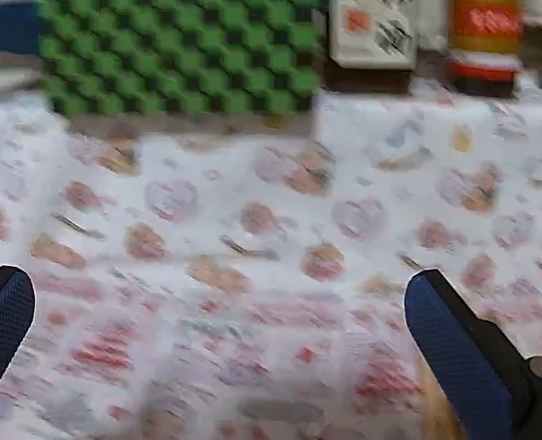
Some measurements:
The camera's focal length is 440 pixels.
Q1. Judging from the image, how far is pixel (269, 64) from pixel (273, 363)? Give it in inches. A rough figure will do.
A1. about 7 inches

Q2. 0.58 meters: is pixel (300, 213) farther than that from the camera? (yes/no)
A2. no

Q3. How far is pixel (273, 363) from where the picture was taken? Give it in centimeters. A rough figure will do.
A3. about 27 centimeters

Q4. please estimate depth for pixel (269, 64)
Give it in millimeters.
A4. about 243 millimeters

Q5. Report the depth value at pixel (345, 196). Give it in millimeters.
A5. about 305 millimeters

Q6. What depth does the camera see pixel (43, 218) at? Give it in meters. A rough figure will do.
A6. about 0.31 meters

